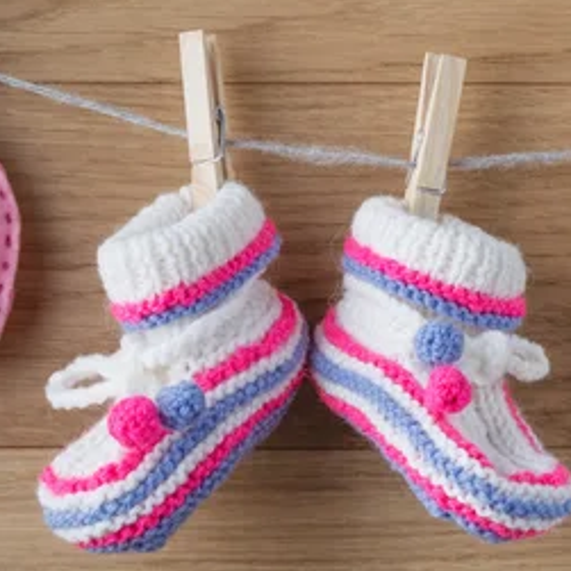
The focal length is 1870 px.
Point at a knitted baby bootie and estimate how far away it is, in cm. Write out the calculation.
Position in the image: (176, 374)
Endpoints: (103, 551), (249, 192)
Apparent size = sqrt((249 - 103)^2 + (551 - 192)^2) = 388 px
Real size: about 12.3 cm
Depth = focal length * real size / apparent size = 1870 * 12.3 / 388 = 59.3 cm
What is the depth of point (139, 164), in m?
0.643
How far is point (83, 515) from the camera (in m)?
0.585
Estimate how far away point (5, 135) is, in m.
0.644
